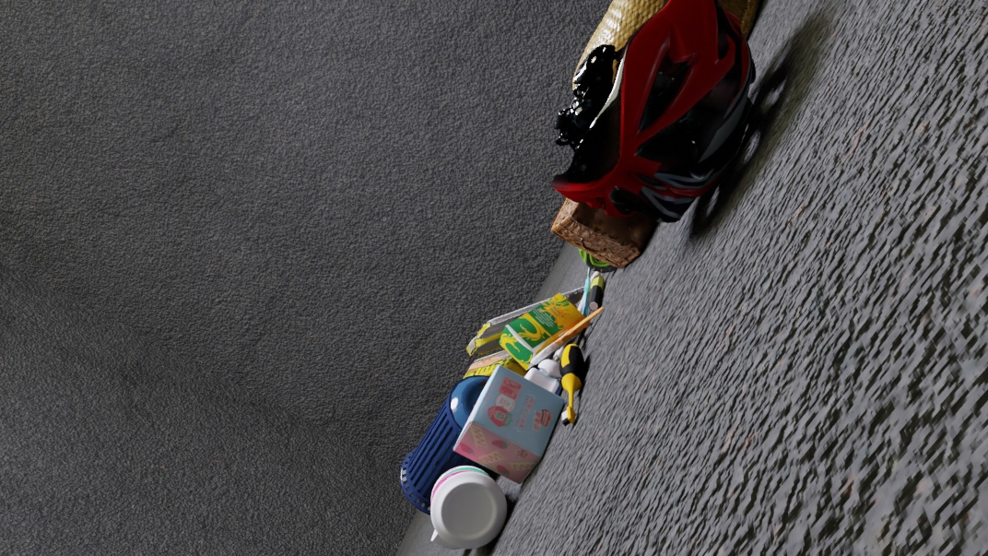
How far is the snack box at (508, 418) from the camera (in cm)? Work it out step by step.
Edges: (532, 382), (486, 468)
Actual size parallel to the image plane ≈ 11.8 cm
Size in pixels = sqrt((532 - 486)^2 + (468 - 382)^2) = 98 px
Focal length ≈ 850 px
Distance = focal length * actual size / size in pixels = 850 * 11.8 / 98 = 102.3 cm
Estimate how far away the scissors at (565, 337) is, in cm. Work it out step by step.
Edges: (529, 361), (603, 307)
Actual size parallel to the image plane ≈ 12.5 cm
Size in pixels = sqrt((603 - 529)^2 + (361 - 307)^2) = 92 px
Distance = focal length * actual size / size in pixels = 850 * 12.5 / 92 = 115.5 cm
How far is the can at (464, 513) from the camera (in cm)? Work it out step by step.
Edges: (468, 466), (468, 549)
Actual size parallel to the image plane ≈ 10.4 cm
Size in pixels = 549 - 466 = 83 px
Distance = focal length * actual size / size in pixels = 850 * 10.4 / 83 = 106.5 cm
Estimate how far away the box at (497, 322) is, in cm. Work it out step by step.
Edges: (466, 351), (581, 286)
Actual size parallel to the image plane ≈ 21.8 cm
Size in pixels = sqrt((581 - 466)^2 + (351 - 286)^2) = 132 px
Distance = focal length * actual size / size in pixels = 850 * 21.8 / 132 = 140.4 cm
